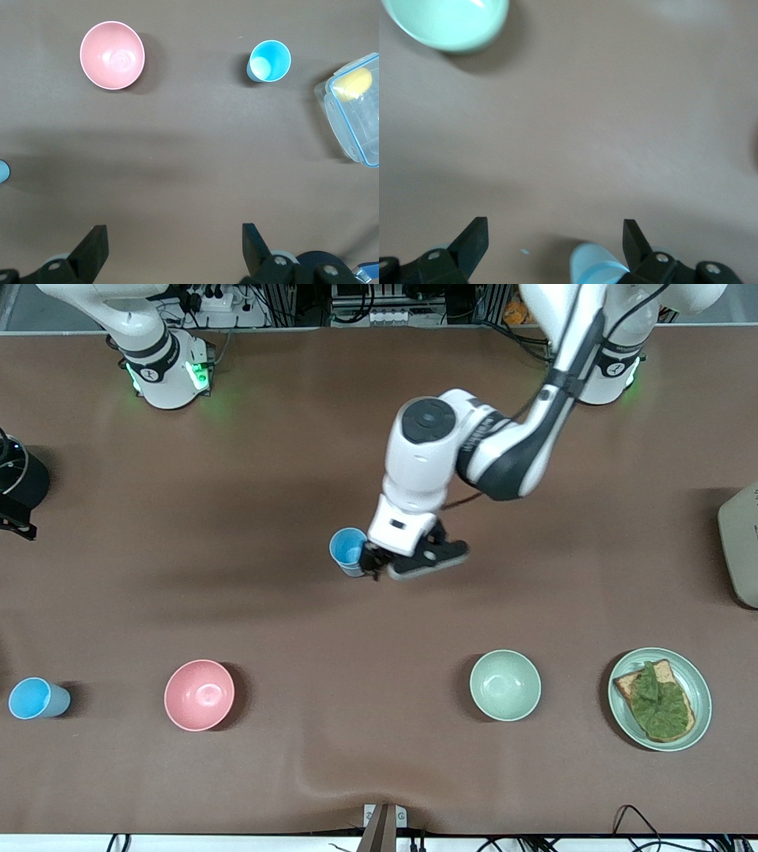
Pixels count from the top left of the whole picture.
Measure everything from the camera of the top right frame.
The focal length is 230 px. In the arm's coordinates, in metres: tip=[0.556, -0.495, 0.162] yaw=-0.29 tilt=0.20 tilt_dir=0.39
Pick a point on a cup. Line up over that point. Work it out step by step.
Cup: at (596, 269)
Where the gripper would land: (545, 192)
Error right in the picture ≈ 0.052 m
Error up in the picture ≈ -0.075 m
Picture right, in the arm's axes = (cos(yaw), sin(yaw)) = (cos(-0.29), sin(-0.29)) = (0.958, -0.286)
Picture up, in the arm's axes = (-sin(yaw), cos(yaw)) = (0.286, 0.958)
Move = error right × picture right + error up × picture up = 0.052 × (0.958, -0.286) + (-0.075) × (0.286, 0.958) = (0.028, -0.087) m
Goal = tip + move = (0.556, -0.495) + (0.028, -0.087) = (0.584, -0.582) m
Length of the move = √(0.028² + (-0.087)²) = 0.091 m
Lined up to begin with (within 0.02 m)? 0.091 ≥ 0.02, so no
